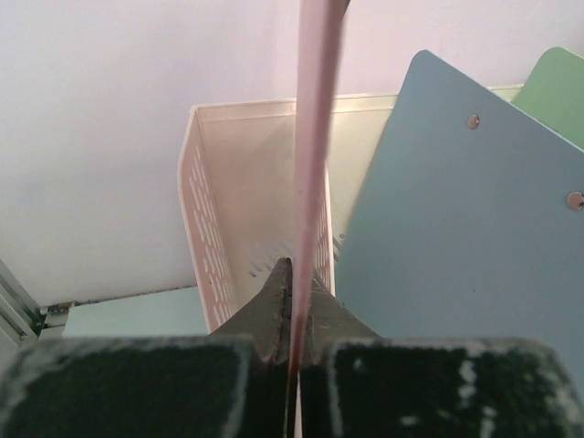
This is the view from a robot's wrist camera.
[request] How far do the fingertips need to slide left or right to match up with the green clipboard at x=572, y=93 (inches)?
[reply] For the green clipboard at x=572, y=93: 6.7 in right.
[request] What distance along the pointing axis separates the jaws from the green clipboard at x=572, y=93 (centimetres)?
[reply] About 13.1 cm along the axis.
